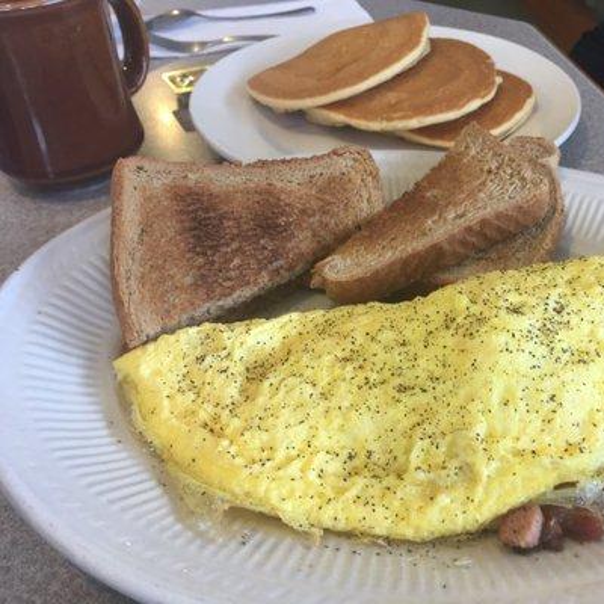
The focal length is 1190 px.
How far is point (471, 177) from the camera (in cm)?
50.4
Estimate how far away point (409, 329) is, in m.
0.43
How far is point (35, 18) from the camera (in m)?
0.49
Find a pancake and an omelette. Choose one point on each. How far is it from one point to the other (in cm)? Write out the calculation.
Pancake: at (420, 92), depth ≈ 57.1 cm
Omelette: at (423, 397), depth ≈ 40.8 cm
Gap in the image plane ≈ 13.4 cm
Depth gap = 57.1 − 40.8 = 16.3 cm
Distance = √(gap in the image plane² + depth gap²) = √(13.4² + 16.3²) = 21.1 cm
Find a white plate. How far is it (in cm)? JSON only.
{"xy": [302, 136], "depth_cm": 57.6}
